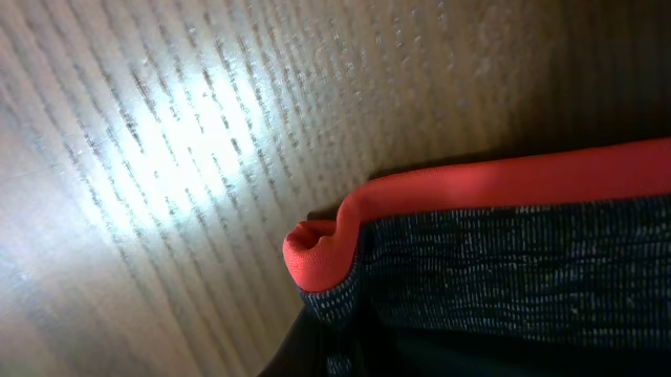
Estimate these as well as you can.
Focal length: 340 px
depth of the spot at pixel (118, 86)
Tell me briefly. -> The z-distance from the camera to the spot at pixel (118, 86) is 3.4 inches.
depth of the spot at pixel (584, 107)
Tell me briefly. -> The z-distance from the camera to the spot at pixel (584, 107) is 3.1 inches.
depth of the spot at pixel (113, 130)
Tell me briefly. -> The z-distance from the camera to the spot at pixel (113, 130) is 3.6 inches.
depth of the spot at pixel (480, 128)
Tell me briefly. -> The z-distance from the camera to the spot at pixel (480, 128) is 3.3 inches.
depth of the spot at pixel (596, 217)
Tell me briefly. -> The z-distance from the camera to the spot at pixel (596, 217) is 3.0 inches.
